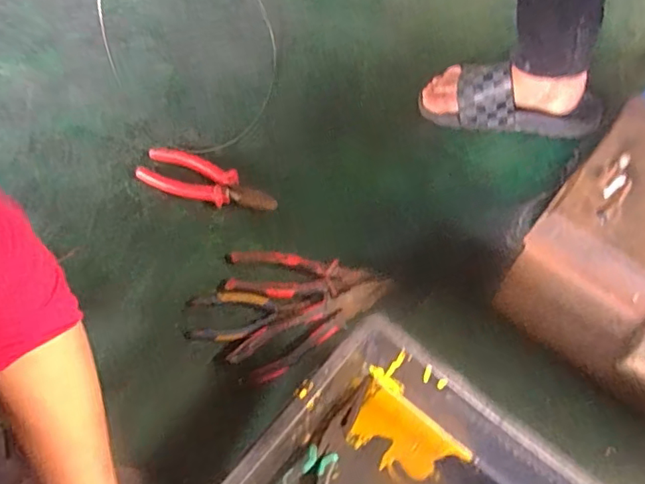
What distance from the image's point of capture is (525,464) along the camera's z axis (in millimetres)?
465

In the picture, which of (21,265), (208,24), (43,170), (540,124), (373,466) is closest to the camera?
(21,265)

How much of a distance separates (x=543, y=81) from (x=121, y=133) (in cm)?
59.4

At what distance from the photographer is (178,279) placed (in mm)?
625

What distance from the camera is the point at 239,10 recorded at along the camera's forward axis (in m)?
0.90

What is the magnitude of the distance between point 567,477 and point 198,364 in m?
0.37

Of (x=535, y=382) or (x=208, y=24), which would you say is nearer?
(x=535, y=382)

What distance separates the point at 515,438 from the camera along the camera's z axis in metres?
0.45

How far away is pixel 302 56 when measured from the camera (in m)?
0.86

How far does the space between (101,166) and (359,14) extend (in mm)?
500

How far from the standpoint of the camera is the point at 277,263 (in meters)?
0.63

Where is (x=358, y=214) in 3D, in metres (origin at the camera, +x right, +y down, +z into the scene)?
(0.051, -0.039, 0.743)

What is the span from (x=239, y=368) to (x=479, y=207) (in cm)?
39.4

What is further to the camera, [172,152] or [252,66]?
[252,66]

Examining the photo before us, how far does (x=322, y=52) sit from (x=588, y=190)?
1.729 ft

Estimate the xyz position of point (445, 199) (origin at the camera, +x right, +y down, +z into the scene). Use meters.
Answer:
(0.175, -0.061, 0.749)

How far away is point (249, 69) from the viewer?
82.9 cm

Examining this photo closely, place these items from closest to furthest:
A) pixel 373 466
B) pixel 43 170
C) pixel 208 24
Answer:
pixel 373 466
pixel 43 170
pixel 208 24

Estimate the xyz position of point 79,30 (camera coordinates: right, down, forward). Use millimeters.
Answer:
(-407, -353, 867)

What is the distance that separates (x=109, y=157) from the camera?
71.6 cm

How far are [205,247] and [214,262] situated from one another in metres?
0.03

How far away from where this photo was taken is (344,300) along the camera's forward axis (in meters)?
0.60

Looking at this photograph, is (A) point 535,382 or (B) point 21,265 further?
(A) point 535,382
